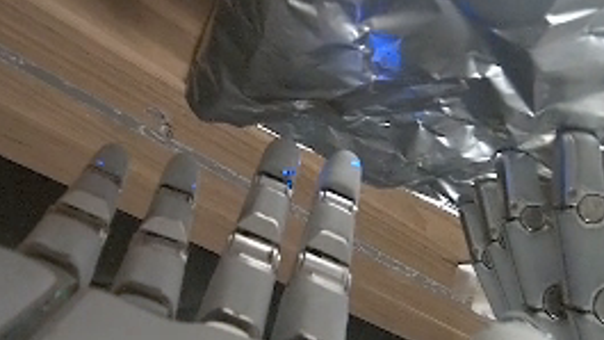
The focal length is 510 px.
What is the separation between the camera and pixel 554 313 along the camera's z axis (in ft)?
0.696

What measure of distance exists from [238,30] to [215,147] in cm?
13.4

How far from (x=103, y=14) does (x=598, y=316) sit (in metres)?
0.222

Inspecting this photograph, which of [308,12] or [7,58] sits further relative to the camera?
[7,58]

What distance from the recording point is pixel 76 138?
0.369m

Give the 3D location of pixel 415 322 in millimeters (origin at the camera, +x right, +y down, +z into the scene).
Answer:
(139, 177, 632)

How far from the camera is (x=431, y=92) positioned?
7.30 inches

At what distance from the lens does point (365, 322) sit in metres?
0.751

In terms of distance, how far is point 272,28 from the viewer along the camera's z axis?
168 mm

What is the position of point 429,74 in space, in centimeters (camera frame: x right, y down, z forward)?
(4.2, -2.9, 17.7)

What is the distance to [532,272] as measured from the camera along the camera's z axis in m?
0.216

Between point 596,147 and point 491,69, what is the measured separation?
0.056 meters

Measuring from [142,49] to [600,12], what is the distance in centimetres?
17.2

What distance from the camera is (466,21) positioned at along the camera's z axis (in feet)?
0.496

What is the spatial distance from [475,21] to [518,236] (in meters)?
0.102

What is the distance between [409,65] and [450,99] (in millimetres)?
24

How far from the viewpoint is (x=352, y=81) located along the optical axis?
0.605ft

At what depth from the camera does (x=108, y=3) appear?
0.201 m

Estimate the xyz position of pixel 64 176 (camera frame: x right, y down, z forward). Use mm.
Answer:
(-237, 7, 485)
